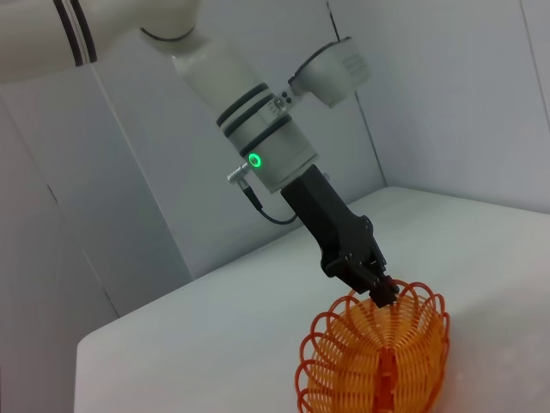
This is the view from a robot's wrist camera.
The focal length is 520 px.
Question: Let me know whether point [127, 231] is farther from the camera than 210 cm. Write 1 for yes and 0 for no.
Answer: 0

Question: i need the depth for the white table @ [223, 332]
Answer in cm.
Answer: About 66.1 cm.

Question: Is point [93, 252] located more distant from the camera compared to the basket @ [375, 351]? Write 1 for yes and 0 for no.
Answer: 1

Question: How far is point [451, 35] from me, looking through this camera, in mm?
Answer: About 659 mm.

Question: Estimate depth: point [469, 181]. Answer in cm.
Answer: About 75.5 cm.

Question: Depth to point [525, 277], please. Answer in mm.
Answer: About 527 mm.

